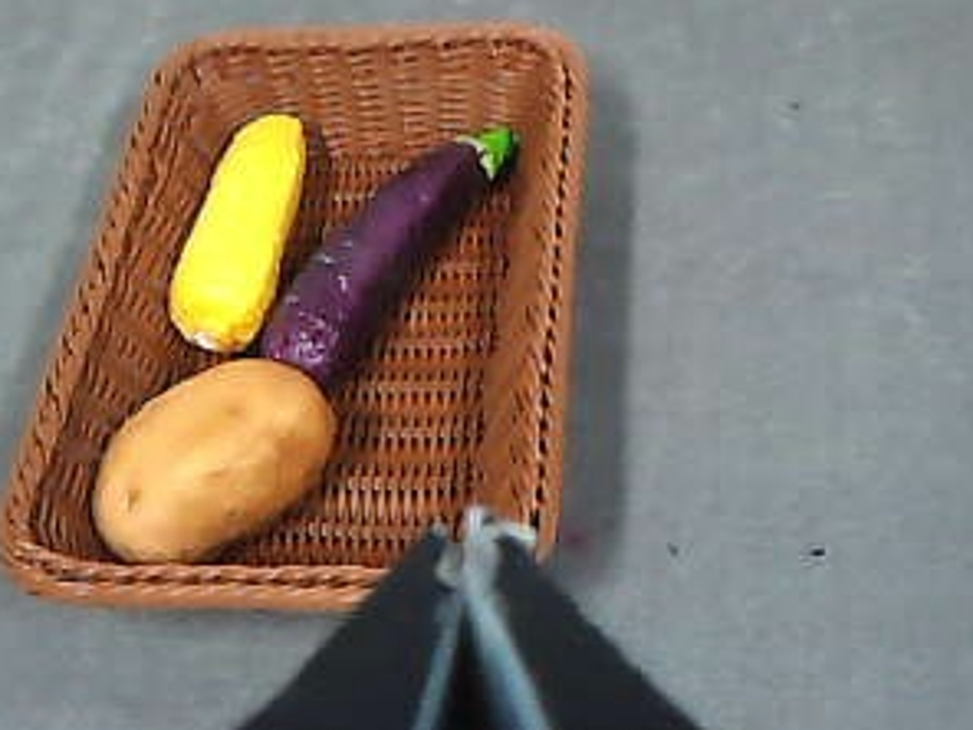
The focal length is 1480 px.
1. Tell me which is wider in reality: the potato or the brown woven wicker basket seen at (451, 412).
the brown woven wicker basket
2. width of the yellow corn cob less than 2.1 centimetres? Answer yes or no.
no
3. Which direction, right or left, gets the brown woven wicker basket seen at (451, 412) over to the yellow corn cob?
left
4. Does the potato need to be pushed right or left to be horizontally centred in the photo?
right
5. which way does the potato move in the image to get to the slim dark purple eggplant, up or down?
up
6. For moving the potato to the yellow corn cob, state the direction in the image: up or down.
up
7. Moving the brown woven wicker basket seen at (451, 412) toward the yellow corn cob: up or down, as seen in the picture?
up
